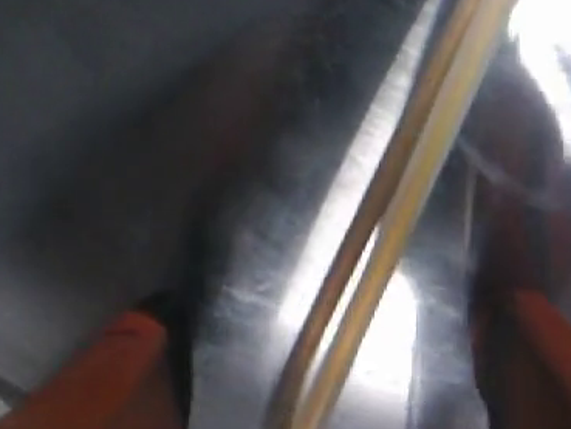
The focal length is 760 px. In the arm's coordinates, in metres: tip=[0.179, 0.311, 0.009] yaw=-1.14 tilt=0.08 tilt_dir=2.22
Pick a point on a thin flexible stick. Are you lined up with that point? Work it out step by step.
Thin flexible stick: at (466, 39)
Spot straight below the gripper: (345, 335)
Offset right in the picture ≈ 0.016 m
Offset up in the picture ≈ 0.049 m
Picture right, in the arm's axes = (cos(yaw), sin(yaw)) = (cos(-1.14), sin(-1.14)) = (0.418, -0.909)
Picture up, in the arm's axes = (-sin(yaw), cos(yaw)) = (0.909, 0.418)
Move = offset right · picture right + offset up · picture up = 0.016 · (0.418, -0.909) + 0.049 · (0.909, 0.418) = (0.051, 0.006) m
Goal = tip + move = (0.179, 0.311) + (0.051, 0.006) = (0.230, 0.317) m
Distance to move = √(0.051² + 0.006²) = 0.051 m
Lined up (within 0.02 m)? 0.051 ≥ 0.02, so no
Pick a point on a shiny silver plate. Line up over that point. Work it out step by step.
Shiny silver plate: at (87, 6)
Spot straight below the gripper: (345, 335)
Offset right in the picture ≈ -0.038 m
Offset up in the picture ≈ 0.051 m
Picture right, in the arm's axes = (cos(yaw), sin(yaw)) = (cos(-1.14), sin(-1.14)) = (0.418, -0.909)
Picture up, in the arm's axes = (-sin(yaw), cos(yaw)) = (0.909, 0.418)
Move = offset right · picture right + offset up · picture up = -0.038 · (0.418, -0.909) + 0.051 · (0.909, 0.418) = (0.030, 0.056) m
Goal = tip + move = (0.179, 0.311) + (0.030, 0.056) = (0.209, 0.367) m
Distance to move = √(0.030² + 0.056²) = 0.064 m
Lined up before the move (within 0.02 m)? 0.064 ≥ 0.02, so no
